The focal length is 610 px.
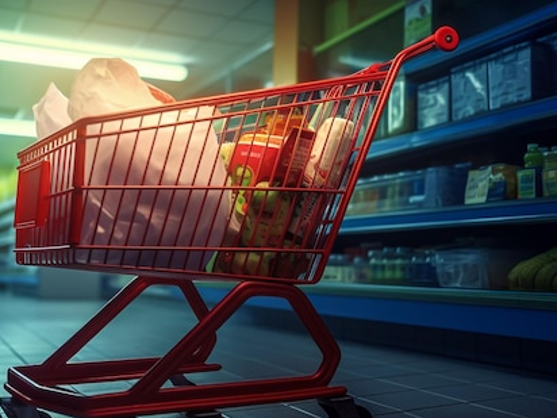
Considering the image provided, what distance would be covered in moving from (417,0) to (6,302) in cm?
642

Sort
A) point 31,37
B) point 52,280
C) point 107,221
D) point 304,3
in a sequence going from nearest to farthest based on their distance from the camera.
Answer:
point 107,221, point 304,3, point 31,37, point 52,280

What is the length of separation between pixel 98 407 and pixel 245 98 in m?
0.73

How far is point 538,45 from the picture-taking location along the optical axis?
288 centimetres

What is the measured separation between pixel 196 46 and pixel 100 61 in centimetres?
555

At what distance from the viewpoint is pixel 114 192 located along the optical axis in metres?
1.36

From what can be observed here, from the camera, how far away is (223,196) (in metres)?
1.38

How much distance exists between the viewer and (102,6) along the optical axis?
5658 millimetres

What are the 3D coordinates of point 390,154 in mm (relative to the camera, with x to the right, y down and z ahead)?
(663, -323, 3702)

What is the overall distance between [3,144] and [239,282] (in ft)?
38.2

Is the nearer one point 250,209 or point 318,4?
point 250,209

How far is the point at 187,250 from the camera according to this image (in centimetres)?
136

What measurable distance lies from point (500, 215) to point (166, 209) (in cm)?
189

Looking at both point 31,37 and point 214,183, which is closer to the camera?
point 214,183

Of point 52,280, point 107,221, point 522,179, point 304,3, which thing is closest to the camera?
point 107,221

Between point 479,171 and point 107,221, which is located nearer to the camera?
point 107,221

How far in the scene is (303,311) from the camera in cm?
147

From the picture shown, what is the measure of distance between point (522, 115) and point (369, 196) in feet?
4.44

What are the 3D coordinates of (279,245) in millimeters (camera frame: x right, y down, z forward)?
(1, 82, 1381)

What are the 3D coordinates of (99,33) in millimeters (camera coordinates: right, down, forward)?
(-1874, -1838, 6290)

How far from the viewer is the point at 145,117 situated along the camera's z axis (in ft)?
4.60

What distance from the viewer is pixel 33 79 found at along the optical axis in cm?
757

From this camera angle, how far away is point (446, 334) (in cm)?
321
